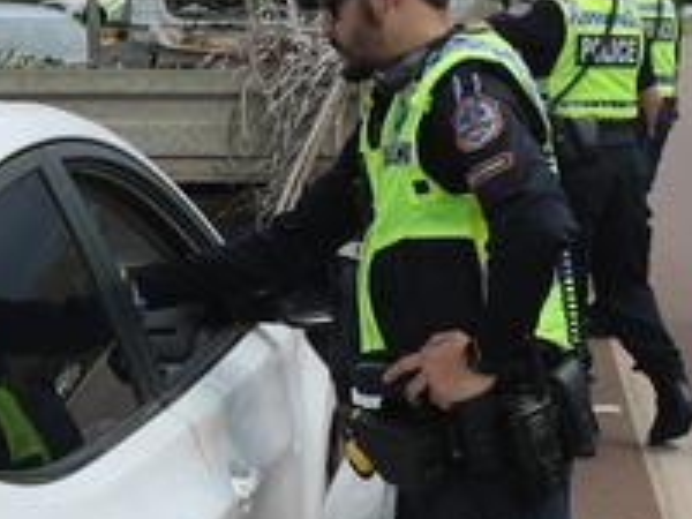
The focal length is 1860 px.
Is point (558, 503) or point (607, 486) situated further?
point (607, 486)

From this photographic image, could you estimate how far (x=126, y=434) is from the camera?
286cm

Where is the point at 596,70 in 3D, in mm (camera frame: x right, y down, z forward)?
(964, -724, 7094)

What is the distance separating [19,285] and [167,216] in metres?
0.93

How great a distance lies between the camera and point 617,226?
6.78 m

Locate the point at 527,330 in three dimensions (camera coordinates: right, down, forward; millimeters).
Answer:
(293, 114, 2996)

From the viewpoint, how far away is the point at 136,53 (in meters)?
11.2

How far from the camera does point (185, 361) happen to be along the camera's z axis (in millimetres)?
3398

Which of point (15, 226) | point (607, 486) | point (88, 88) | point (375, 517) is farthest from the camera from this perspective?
point (88, 88)

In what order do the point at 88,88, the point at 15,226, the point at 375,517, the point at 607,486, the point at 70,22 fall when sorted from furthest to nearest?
the point at 70,22 > the point at 88,88 > the point at 607,486 > the point at 375,517 > the point at 15,226

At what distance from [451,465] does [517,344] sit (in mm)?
235

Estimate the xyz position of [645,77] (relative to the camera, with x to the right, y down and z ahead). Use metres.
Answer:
(1.20, -0.73, 7.37)

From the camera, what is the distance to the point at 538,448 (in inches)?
118

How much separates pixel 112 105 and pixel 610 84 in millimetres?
2090

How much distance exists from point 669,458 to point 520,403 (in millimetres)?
3842

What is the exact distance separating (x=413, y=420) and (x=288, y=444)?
65 cm

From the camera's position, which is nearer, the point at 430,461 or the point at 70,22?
the point at 430,461

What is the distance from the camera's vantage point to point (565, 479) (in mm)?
3147

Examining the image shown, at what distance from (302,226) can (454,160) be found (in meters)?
0.73

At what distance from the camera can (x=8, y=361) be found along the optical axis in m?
2.70

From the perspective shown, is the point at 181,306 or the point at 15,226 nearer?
the point at 15,226

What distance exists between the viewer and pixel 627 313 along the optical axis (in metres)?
6.64

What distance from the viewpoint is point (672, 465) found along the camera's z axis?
661 cm
